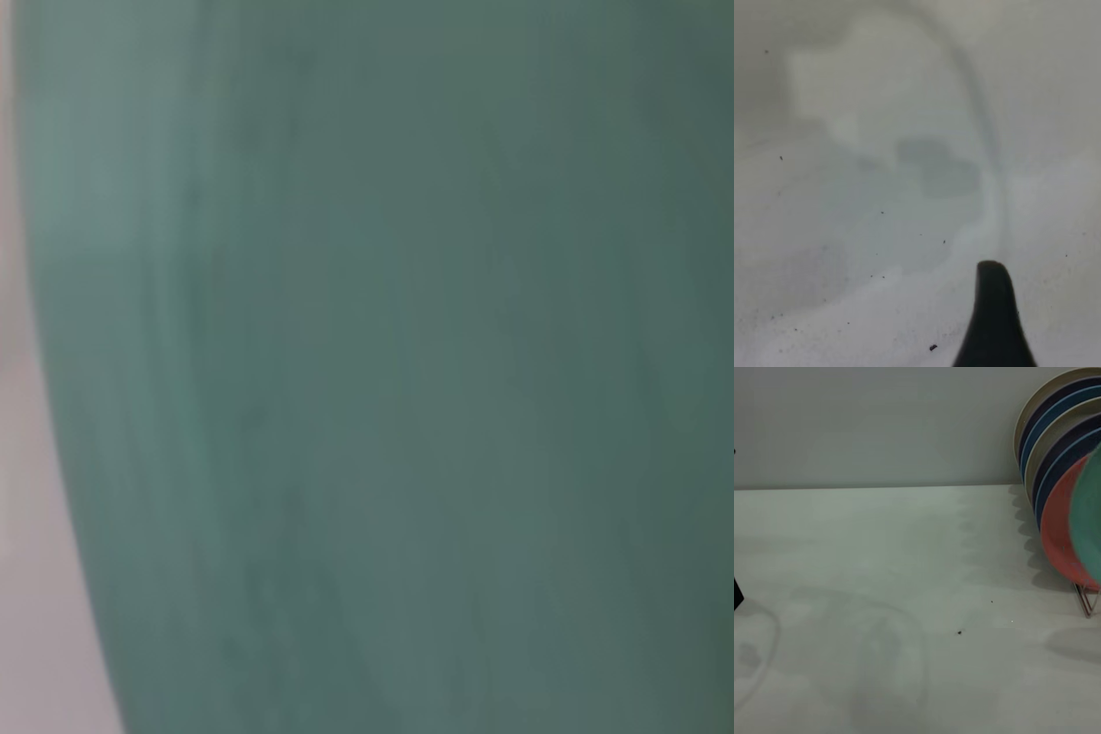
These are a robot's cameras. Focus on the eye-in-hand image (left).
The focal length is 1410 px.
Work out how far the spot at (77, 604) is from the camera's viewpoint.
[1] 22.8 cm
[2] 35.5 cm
2
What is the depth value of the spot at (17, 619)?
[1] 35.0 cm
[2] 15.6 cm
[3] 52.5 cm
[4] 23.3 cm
1
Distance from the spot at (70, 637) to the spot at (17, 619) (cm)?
1.4 cm
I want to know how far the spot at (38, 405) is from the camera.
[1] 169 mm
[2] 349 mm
2
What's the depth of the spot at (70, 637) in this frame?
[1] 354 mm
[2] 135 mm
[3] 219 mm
1
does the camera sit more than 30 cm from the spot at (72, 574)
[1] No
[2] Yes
2
